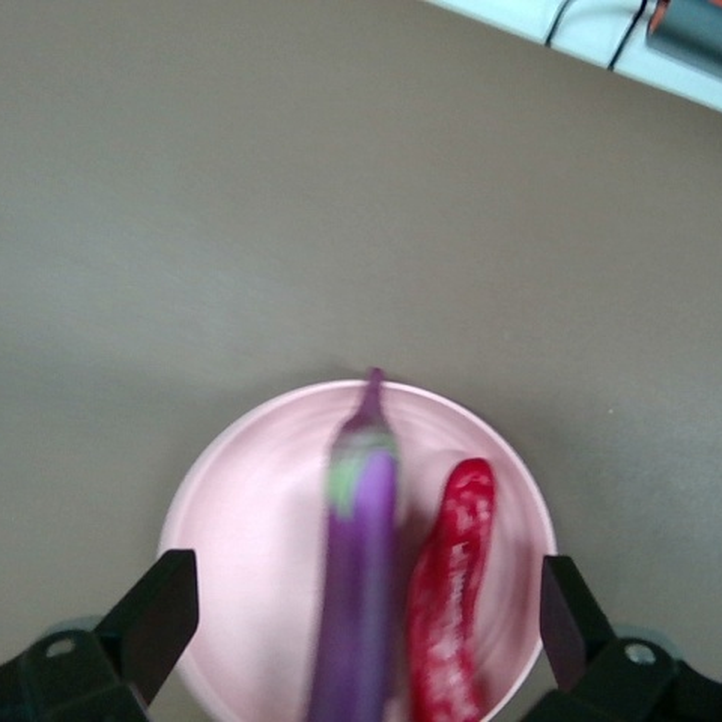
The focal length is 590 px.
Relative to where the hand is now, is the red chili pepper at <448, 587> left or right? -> Right
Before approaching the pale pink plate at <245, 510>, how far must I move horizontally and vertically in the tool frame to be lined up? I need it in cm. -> Left by 7.5 cm / down by 2.6 cm
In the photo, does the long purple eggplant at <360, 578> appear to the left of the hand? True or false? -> True
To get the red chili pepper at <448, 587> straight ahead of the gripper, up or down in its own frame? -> Down
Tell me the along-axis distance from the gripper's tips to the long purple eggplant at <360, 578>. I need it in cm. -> 9.8 cm
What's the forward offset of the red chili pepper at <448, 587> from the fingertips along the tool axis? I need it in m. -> 0.109 m
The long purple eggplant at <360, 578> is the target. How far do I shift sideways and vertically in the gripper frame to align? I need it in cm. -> Left by 1.1 cm / down by 4.3 cm
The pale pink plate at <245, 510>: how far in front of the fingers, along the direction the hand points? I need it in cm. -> 14.3 cm
